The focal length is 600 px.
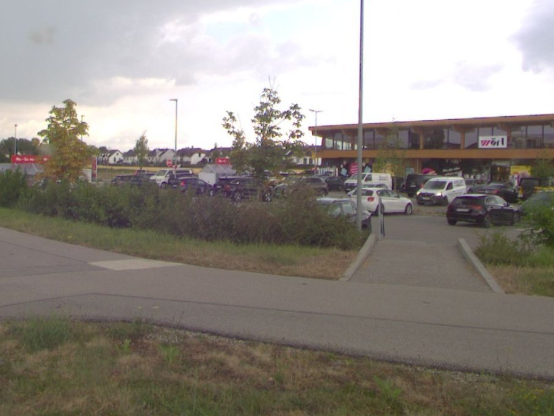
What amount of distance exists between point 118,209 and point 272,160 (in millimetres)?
4604

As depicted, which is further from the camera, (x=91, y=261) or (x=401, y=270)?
(x=401, y=270)

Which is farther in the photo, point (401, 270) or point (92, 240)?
point (92, 240)

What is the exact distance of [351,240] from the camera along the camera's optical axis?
37.1ft

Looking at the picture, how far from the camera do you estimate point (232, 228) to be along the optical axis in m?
14.1

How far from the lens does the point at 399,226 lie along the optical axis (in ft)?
93.0

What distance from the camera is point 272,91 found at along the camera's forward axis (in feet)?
53.7

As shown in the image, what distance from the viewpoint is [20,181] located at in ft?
95.3

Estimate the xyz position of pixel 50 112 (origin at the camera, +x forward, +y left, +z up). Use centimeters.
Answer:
(2540, 1008, 408)

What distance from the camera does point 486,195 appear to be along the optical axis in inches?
1898

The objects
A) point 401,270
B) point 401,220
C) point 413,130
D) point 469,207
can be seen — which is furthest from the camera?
point 413,130

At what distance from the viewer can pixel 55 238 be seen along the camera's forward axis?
37.1ft

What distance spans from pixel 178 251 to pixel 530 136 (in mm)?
71143

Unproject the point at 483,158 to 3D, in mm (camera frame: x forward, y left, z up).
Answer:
(68468, -21893, 5291)

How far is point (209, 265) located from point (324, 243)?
3.18 meters

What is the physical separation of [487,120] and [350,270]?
70.5 metres

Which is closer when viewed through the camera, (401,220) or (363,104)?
(363,104)

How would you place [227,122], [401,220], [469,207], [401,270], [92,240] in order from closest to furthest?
[401,270] < [92,240] < [227,122] < [469,207] < [401,220]

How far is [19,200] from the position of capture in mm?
23852

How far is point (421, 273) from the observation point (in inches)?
360

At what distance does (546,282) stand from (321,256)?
10.6ft

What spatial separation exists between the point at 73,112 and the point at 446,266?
20148mm

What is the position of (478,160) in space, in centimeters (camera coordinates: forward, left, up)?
(7752, -2425, 570)
